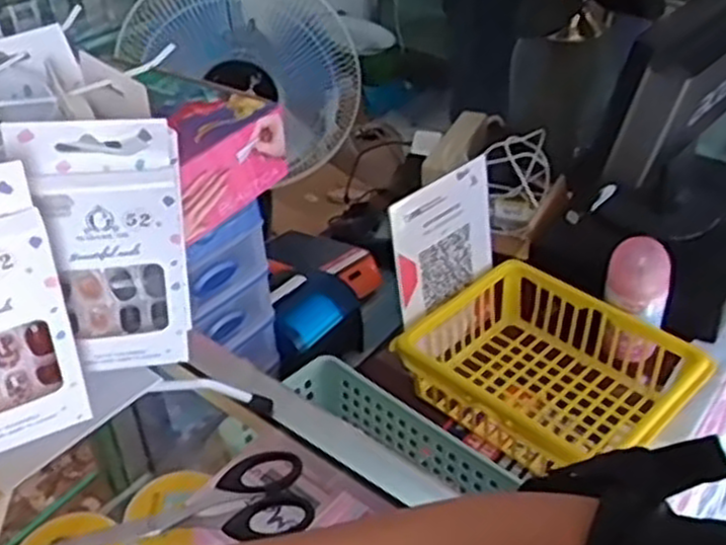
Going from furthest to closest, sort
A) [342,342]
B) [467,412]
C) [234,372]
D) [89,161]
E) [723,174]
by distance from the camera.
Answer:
[723,174], [342,342], [467,412], [234,372], [89,161]

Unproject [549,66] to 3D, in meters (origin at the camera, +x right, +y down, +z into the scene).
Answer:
(0.247, -0.273, 1.065)

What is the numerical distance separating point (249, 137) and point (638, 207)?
51.6cm

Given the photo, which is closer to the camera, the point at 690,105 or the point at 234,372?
the point at 234,372

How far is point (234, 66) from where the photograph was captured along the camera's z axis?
1378mm

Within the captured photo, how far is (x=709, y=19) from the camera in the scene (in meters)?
0.86

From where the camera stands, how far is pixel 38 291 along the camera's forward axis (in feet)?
1.14

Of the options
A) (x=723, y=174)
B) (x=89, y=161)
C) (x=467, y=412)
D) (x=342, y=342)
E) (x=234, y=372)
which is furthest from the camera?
(x=723, y=174)

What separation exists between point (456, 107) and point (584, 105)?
1.41 m

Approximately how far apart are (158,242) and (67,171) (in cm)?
5.1

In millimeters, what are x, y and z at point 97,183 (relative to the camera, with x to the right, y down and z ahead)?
(-117, -39, 363)

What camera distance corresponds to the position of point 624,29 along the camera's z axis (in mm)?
1067

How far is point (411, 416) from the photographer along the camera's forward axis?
73.6 cm

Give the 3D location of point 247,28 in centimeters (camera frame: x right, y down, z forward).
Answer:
(-21.2, -44.8, 150.2)

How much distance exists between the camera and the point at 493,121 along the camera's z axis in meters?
1.28

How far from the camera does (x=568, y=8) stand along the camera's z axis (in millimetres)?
1027

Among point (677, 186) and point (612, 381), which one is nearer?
point (612, 381)

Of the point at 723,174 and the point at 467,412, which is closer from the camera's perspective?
the point at 467,412

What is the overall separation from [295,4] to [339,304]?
0.69 m

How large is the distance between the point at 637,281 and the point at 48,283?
63.8 cm

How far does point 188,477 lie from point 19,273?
38.8 cm

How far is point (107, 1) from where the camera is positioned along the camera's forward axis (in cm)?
201.0

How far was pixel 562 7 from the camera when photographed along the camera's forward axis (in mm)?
1013
